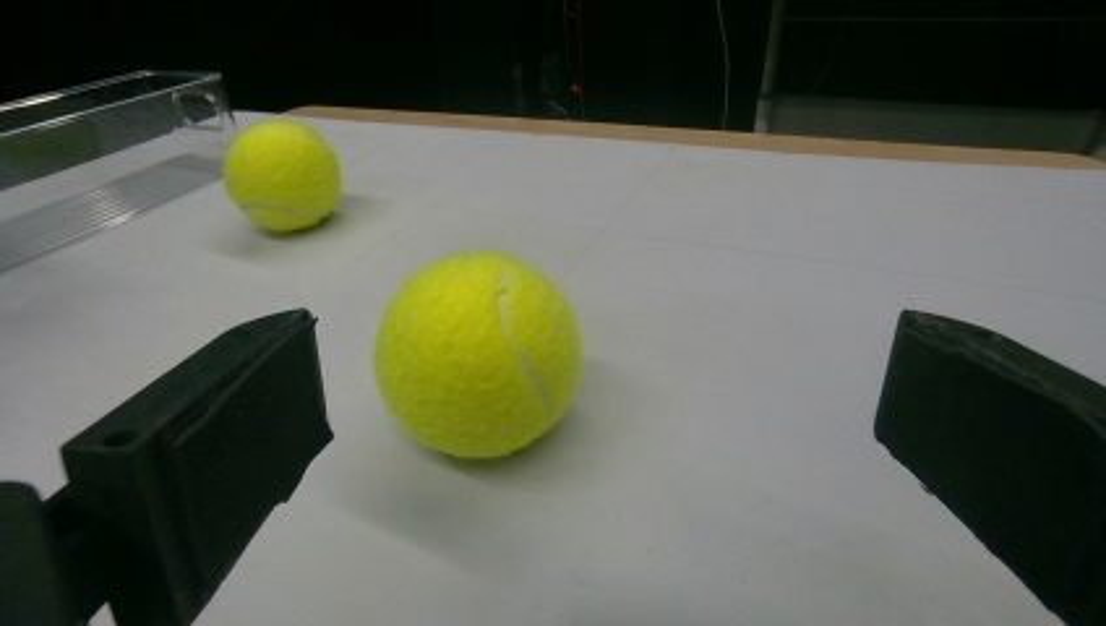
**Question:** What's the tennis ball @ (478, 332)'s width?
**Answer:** Roughly 2.4 in.

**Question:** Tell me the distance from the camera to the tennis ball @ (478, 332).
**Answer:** Roughly 6.2 in.

